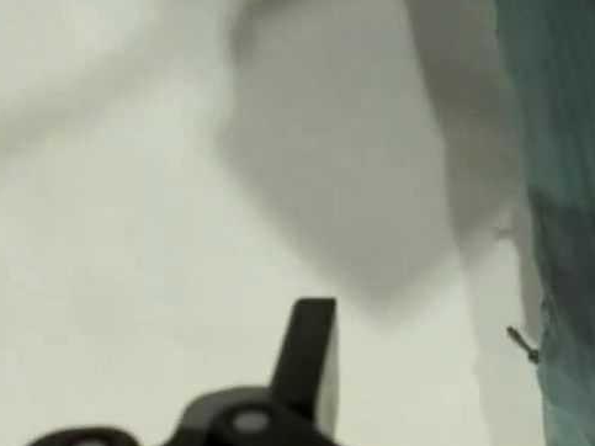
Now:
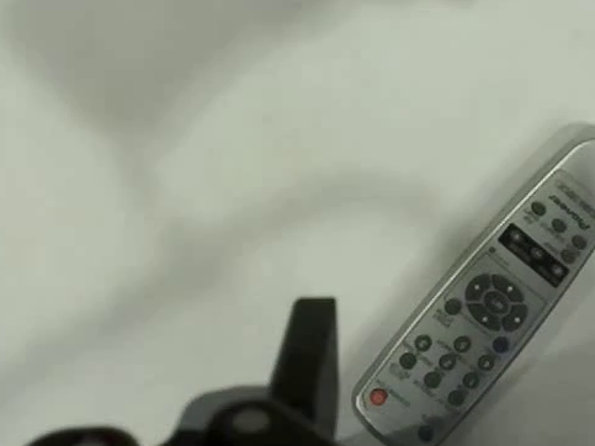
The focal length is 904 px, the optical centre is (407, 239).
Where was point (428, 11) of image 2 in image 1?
out of view
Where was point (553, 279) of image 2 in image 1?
out of view
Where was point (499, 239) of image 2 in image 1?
out of view
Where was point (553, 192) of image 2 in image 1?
out of view
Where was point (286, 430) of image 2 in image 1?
on the gripper
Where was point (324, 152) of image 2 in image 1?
out of view
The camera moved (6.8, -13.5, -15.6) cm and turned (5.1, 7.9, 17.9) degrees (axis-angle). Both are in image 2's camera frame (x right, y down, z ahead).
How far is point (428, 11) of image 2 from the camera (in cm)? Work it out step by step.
Same point in image 1: out of view, so can't triangulate
Depth: about 39.9 cm
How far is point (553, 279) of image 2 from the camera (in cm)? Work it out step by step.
Same point in image 1: out of view, so can't triangulate
Depth: about 39.6 cm
